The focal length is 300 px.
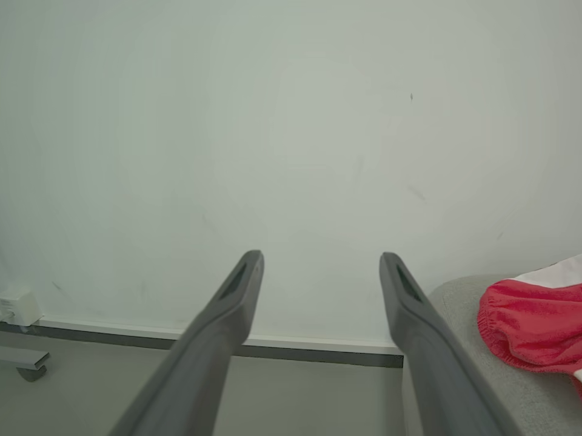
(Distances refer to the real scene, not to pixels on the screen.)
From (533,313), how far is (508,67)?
14.91 inches

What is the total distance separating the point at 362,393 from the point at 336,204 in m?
0.423

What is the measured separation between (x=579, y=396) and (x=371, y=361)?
1.665 ft

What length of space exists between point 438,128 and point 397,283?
480 mm

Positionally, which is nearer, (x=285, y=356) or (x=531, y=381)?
(x=531, y=381)

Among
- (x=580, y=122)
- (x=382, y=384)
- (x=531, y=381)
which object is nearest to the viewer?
(x=531, y=381)

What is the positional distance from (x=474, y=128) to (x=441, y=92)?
81 millimetres

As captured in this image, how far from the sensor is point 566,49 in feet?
1.310

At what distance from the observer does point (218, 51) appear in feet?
1.739

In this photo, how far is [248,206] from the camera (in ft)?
2.011

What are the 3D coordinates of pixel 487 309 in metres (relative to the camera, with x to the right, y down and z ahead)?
(0.216, 0.101, 0.297)

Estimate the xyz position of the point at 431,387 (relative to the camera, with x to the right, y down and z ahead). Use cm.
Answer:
(3.1, 3.7, 5.9)

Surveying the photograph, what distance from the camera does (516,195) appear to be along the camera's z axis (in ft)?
1.580

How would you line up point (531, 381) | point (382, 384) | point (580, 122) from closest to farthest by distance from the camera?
point (531, 381), point (580, 122), point (382, 384)

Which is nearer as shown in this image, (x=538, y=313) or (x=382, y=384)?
(x=538, y=313)

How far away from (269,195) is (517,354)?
0.466 m

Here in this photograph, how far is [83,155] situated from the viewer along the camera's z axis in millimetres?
661

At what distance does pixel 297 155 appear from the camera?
0.555 m

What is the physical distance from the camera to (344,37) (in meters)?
0.476

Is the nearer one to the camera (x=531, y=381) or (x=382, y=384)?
(x=531, y=381)

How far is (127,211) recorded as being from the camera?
68.5cm

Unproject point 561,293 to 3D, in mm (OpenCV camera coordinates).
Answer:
(291, 80, 278)

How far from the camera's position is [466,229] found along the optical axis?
52.2 centimetres
